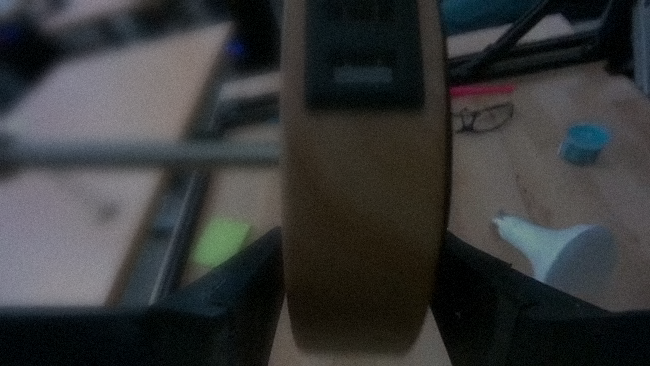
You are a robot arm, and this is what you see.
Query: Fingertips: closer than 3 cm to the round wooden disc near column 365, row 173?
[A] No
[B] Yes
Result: A
